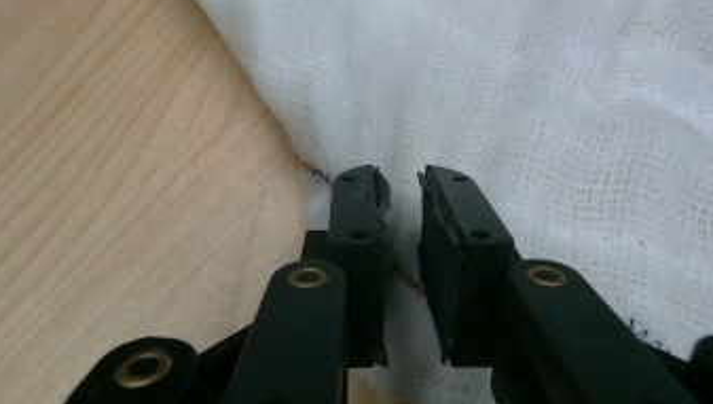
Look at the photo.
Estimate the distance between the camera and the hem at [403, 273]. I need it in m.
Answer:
0.099
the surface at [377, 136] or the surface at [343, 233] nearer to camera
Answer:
surface at [343, 233]
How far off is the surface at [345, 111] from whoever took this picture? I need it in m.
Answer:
0.117
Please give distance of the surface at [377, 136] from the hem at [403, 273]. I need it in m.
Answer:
0.036
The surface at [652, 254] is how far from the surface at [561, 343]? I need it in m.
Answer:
0.056
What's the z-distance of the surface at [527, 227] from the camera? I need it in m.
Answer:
0.102
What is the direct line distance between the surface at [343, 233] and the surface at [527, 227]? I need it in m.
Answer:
0.046
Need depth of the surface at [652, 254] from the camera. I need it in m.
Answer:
0.098
